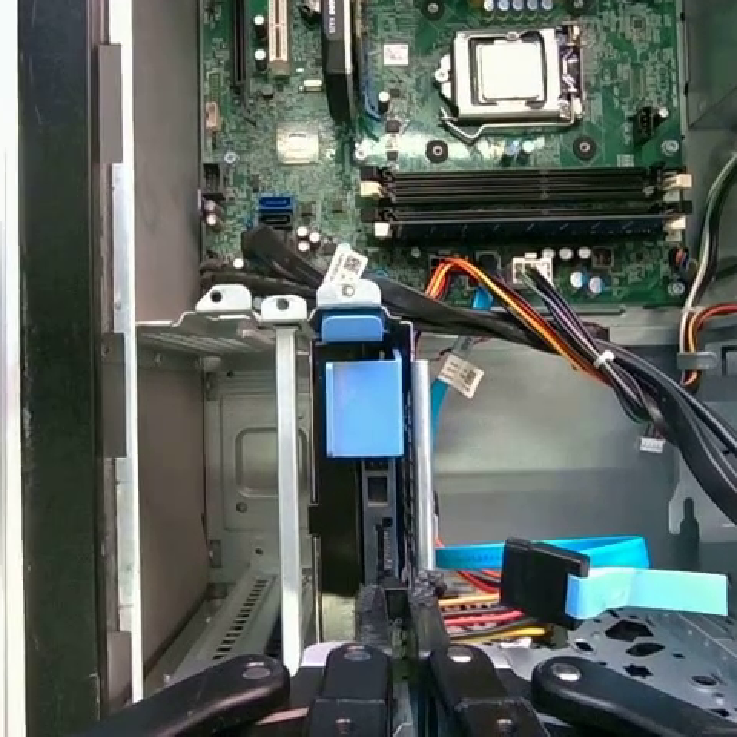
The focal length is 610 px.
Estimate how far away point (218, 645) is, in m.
0.220
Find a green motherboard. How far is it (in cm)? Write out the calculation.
Pixel: (272, 138)
Edge pixels: (201, 152), (682, 152)
Span in pixels = 682 − 201 = 481 px
True span ≈ 24.5 cm
Depth = focal length × true span / span in pixels = 610 × 24.5 / 481 = 31.1 cm
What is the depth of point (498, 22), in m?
0.308
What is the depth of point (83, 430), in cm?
14.9
